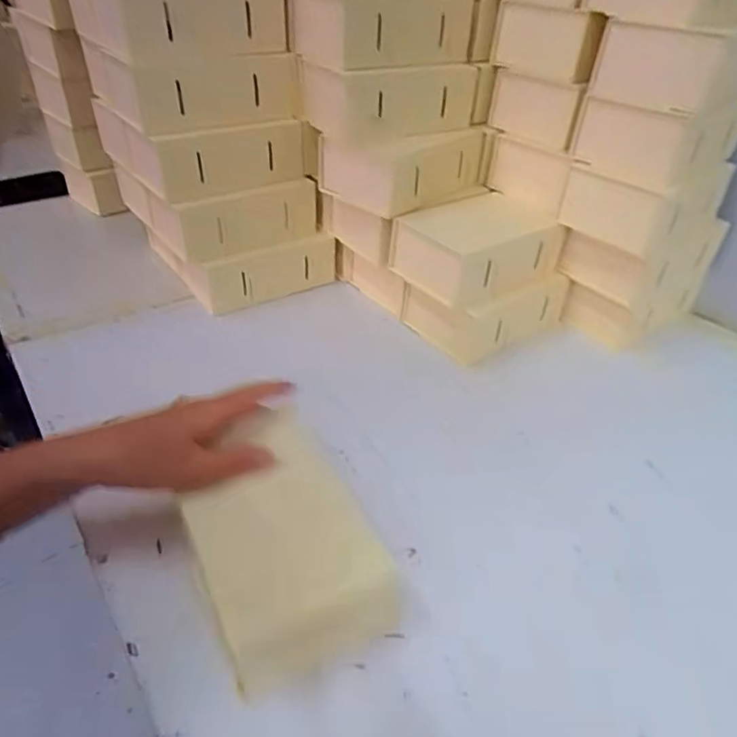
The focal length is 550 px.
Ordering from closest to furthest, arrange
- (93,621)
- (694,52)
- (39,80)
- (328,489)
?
(328,489), (694,52), (39,80), (93,621)

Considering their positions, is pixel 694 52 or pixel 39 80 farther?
pixel 39 80

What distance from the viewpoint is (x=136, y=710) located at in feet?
2.995

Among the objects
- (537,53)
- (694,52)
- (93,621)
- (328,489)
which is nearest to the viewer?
(328,489)

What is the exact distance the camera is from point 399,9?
0.511 metres

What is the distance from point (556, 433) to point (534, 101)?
34.8 centimetres

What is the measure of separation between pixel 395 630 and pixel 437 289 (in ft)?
1.058

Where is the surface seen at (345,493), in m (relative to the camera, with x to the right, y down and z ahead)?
(-0.016, 0.085, 0.374)

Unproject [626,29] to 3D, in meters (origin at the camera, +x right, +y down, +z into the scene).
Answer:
(0.217, -0.284, 0.459)

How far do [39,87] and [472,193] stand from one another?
1.905 ft

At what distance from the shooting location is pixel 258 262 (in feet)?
1.988

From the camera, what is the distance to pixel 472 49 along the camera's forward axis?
0.559m

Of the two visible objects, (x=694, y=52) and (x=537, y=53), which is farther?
(x=537, y=53)

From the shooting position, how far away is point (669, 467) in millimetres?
467

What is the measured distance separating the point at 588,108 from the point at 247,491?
46.0 centimetres

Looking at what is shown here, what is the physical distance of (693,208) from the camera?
540 millimetres

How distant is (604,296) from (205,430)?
0.431 metres

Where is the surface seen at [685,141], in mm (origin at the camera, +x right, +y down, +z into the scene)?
(274, -196, 473)

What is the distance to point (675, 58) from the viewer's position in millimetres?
447

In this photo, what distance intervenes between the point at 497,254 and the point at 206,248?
0.995ft

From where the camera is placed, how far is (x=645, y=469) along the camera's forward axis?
46.3cm

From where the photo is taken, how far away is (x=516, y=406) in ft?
1.653

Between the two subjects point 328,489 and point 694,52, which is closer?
point 328,489
